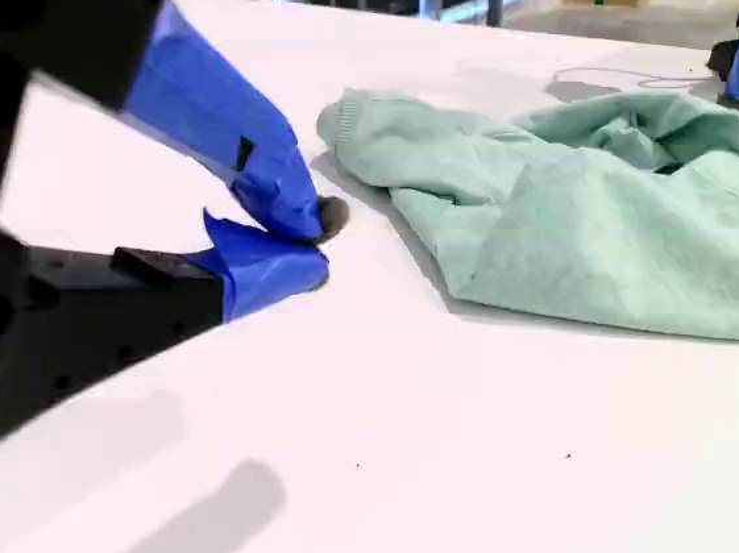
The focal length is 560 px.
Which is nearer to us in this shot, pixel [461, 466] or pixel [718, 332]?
pixel [461, 466]
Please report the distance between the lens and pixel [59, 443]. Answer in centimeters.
15.3
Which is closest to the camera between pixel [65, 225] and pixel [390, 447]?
pixel [390, 447]
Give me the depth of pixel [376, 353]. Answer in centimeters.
17.8
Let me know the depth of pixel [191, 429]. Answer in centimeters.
15.5
